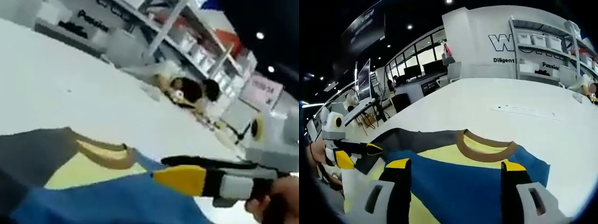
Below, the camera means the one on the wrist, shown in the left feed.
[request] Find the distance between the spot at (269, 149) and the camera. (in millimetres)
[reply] 218 millimetres
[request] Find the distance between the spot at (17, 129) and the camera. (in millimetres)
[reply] 242 millimetres
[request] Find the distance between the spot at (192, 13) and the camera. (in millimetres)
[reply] 2884 millimetres
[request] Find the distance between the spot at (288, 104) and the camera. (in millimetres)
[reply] 5097 millimetres
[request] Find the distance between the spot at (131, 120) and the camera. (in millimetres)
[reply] 572 millimetres
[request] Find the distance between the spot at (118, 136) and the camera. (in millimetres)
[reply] 427 millimetres
